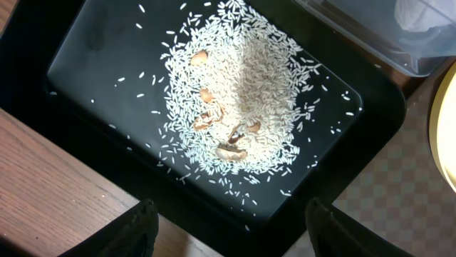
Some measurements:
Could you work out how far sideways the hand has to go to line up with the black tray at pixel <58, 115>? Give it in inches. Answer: 6 to the left
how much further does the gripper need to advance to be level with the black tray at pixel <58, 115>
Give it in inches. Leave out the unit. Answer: 5
